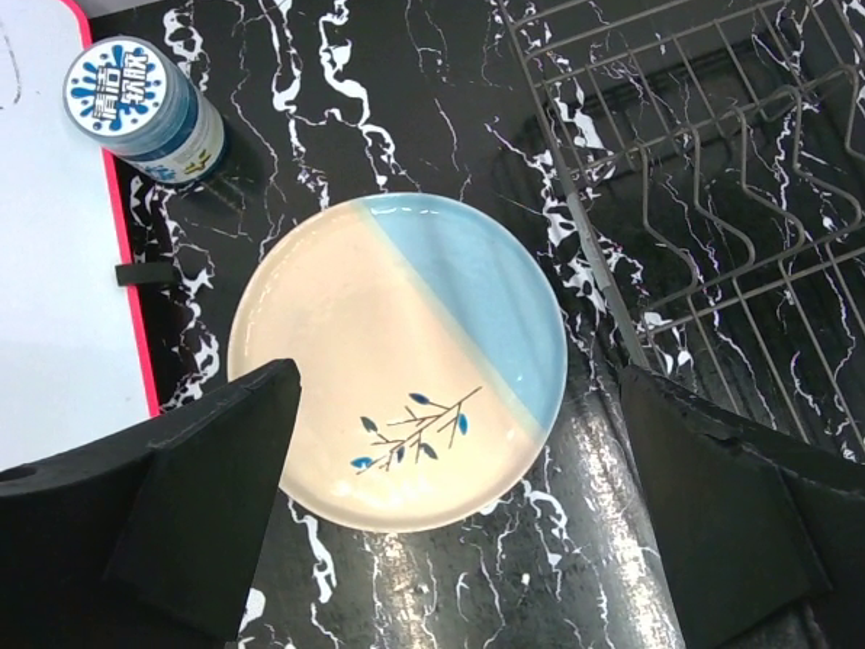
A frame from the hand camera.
> If the gripper were to line up with the plate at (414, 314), would it shift left or right?
left
> Which way should I jog the tool to line it up with the rack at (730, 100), left or right?
right
> How deep is the rack relative to the fingertips, in the gripper's pointing direction? No need to be exact.
27cm
